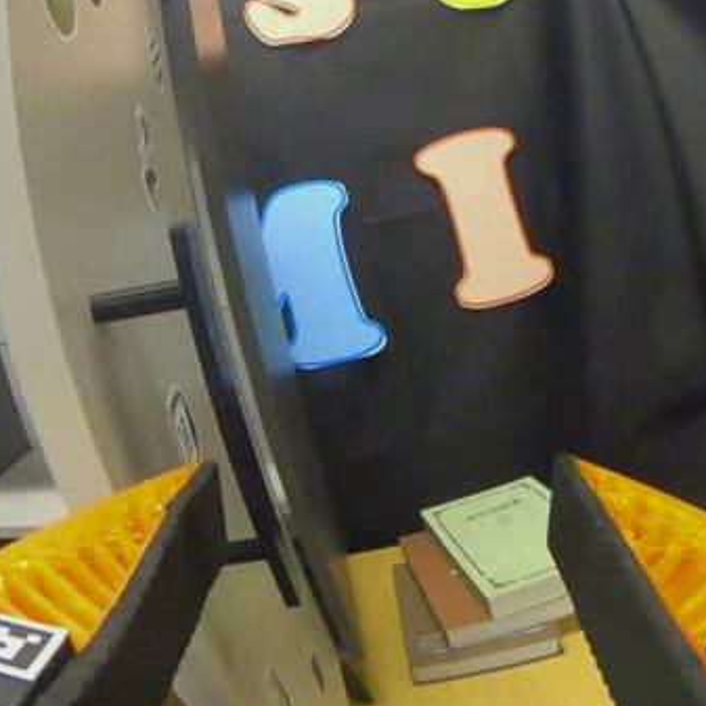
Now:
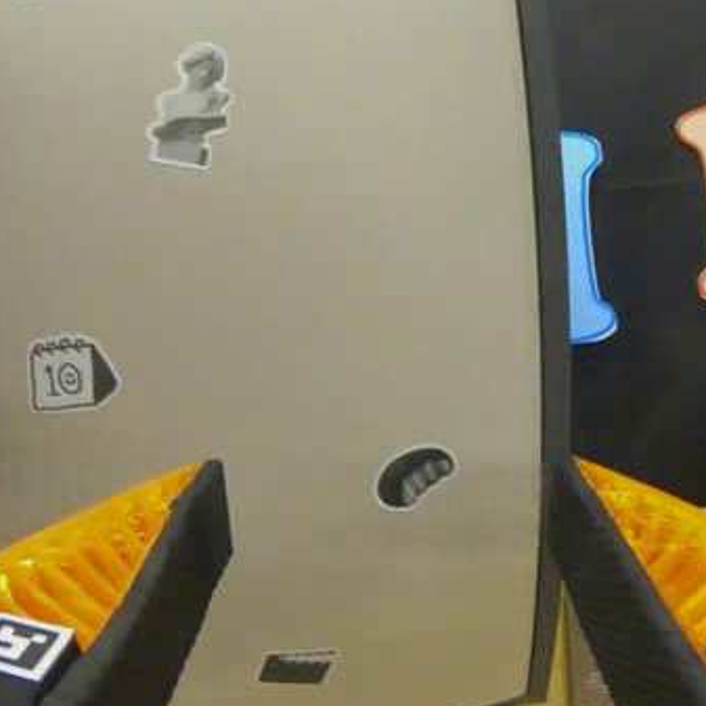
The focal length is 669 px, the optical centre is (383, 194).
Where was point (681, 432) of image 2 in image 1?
[468, 424]
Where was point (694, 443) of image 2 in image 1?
[483, 432]
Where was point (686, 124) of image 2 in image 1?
[423, 158]
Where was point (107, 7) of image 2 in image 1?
moved
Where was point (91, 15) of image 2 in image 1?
moved
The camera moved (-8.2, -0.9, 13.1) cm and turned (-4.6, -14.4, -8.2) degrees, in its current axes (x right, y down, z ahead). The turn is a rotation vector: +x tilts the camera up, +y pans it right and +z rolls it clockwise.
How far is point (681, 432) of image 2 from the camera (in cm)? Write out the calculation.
In image 1: (468, 424)
Lens distortion: too large to triangulate
Depth by eye ≈ 77.3 cm
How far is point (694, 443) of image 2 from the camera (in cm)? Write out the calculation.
In image 1: (483, 432)
Lens distortion: too large to triangulate
Depth by eye ≈ 76.8 cm
